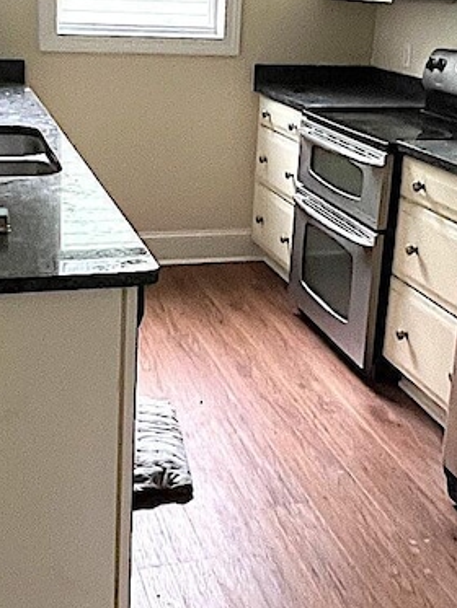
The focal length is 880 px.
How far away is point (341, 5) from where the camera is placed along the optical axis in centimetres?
421

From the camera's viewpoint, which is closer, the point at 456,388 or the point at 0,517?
the point at 0,517

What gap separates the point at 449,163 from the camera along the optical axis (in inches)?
102

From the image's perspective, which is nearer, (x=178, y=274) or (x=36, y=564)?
(x=36, y=564)

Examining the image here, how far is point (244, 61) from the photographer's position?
4187mm

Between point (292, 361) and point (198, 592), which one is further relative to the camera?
point (292, 361)

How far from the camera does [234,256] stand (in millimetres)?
4519

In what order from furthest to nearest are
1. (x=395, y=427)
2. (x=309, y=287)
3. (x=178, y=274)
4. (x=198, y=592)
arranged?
(x=178, y=274), (x=309, y=287), (x=395, y=427), (x=198, y=592)

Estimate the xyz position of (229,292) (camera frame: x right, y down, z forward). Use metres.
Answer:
(0.00, -0.06, 4.08)

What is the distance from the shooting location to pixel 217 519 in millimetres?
2451

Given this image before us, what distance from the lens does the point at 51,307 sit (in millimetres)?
1522

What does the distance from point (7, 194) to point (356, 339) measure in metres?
1.66

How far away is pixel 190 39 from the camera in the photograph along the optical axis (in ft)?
13.3

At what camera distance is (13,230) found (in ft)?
5.58

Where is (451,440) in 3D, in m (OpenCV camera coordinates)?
(0.62, 0.38, 2.51)

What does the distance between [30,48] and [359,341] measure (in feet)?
6.53

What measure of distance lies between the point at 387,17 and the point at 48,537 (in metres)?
3.26

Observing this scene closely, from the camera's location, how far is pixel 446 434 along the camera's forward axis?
254 cm

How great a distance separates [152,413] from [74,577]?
85 centimetres

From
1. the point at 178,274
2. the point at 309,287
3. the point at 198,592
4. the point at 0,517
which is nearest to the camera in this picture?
the point at 0,517

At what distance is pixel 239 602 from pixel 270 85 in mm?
2707

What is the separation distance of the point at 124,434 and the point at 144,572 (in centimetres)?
71

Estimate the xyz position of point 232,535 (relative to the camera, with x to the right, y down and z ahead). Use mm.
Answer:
(9, 602, 2386)
